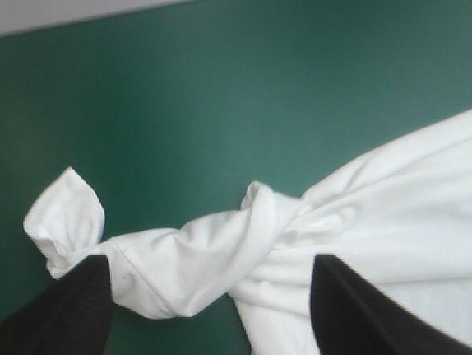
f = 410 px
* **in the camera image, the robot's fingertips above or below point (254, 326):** Above
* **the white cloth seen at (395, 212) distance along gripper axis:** 18.4 cm
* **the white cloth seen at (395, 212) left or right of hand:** Right
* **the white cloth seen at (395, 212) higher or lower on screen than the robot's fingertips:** Higher
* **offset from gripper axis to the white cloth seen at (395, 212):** 14.4 cm right, 6.7 cm down
